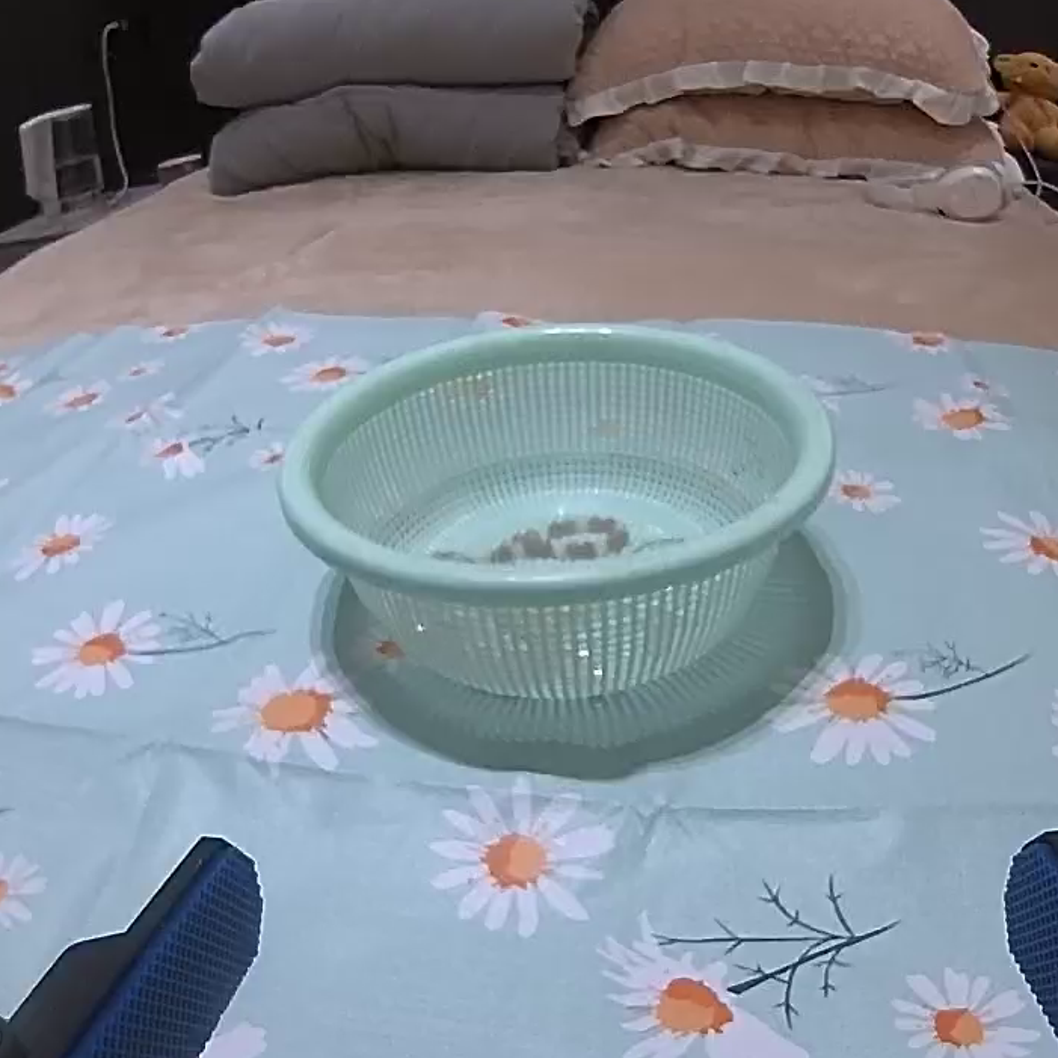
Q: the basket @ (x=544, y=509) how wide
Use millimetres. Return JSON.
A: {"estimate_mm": 175}
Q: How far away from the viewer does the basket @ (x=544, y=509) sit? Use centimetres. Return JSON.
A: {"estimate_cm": 43}
